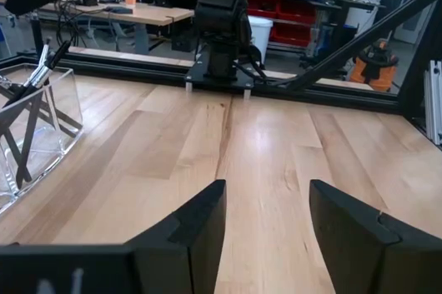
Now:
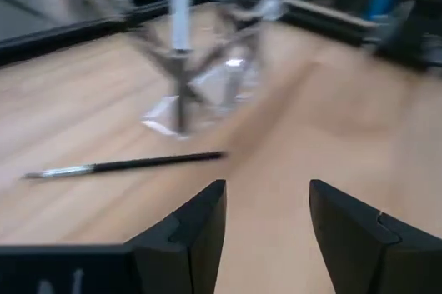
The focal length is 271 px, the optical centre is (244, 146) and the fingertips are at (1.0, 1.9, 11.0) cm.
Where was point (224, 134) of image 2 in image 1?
[25, 213]
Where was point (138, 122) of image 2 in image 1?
out of view
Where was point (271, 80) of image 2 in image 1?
[88, 140]
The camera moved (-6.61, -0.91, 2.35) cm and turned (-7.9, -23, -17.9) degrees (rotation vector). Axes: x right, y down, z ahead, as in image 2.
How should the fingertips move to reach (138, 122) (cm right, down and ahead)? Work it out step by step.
Same point in image 1: out of view, so can't triangulate
Depth ≈ 25.1 cm
Right of the camera = (x - centre x) · depth / focal length = (138 - 244) · 25.1 / 271 = -9.8 cm
Down from the camera = (y - centre y) · depth / focal length = (122 - 146) · 25.1 / 271 = -2.2 cm
From the fingertips = (right, down, depth) - fingertips = (-9.8, -2.2, 25.1) - (1.0, 1.9, 11.0) = (-10.8, -4.1, 14.1) cm
If I closed now, would that point be between the fingertips? no
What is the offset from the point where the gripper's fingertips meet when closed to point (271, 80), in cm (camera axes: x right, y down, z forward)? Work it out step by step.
Same point in image 1: (88, 140)
Lens distortion: small
Corrected for the turn = (88, 140) rotated by (7.9, 23, 17.9) degrees = (221, 78)
Parallax in x = 221 - 271 = -50 px
Pixels from centre = 221 - 244 = -23 px
Depth = (focal length · move right - pixels from centre · move ahead) / parallax = (271 · (-6.61) - (-23) · 2.35) / (-50) = (-1791.31 - (-54.05)) / (-50) = -1737.26 / (-50) = 34.7 cm
Right of the camera = (x - centre x) · depth / focal length = (271 - 244) · 34.7 / 271 = 3.5 cm
Down from the camera = (y - centre y) · depth / focal length = (80 - 146) · 34.7 / 271 = -8.5 cm
From the fingertips = (right, down, depth) - fingertips = (3.5, -8.5, 34.7) - (1.0, 1.9, 11.0) = (2.5, -10.4, 23.7) cm
If I closed now, would that point be between the fingertips? no
